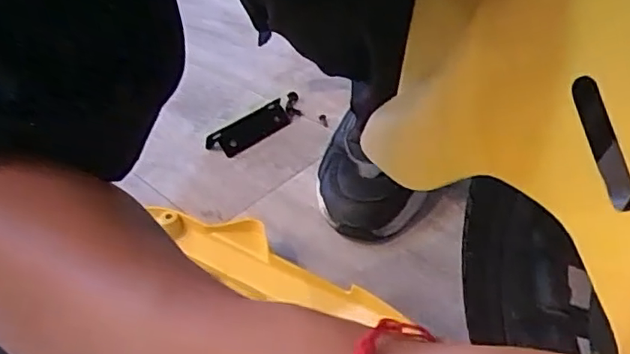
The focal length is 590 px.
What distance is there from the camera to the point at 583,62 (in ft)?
0.625

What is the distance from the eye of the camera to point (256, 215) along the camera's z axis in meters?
0.587

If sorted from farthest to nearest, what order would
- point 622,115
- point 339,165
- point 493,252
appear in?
point 339,165 > point 493,252 > point 622,115

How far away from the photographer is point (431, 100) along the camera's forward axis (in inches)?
10.53

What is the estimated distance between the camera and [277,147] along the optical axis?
0.685 m

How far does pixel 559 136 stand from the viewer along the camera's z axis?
20.2cm

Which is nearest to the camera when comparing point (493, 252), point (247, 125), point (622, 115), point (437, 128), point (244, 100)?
point (622, 115)

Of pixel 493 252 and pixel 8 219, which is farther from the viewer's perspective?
pixel 493 252

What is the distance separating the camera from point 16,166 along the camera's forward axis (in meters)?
0.232

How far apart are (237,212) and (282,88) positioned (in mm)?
245

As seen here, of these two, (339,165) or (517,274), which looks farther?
(339,165)

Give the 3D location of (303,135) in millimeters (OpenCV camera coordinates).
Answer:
(-14, -49, 694)

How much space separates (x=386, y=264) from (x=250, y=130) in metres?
0.249

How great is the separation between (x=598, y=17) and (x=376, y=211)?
364 mm

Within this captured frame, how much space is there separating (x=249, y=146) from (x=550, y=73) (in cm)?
49.8

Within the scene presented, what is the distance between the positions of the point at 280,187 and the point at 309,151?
70 millimetres

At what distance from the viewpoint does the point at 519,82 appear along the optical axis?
215 millimetres

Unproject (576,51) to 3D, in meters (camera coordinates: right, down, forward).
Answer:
(0.085, -0.041, 0.192)

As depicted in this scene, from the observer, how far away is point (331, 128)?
27.51 inches

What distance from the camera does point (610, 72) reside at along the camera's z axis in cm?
18.4

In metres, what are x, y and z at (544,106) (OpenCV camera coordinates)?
(0.080, -0.024, 0.206)

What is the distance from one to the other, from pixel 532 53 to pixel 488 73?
0.024 meters
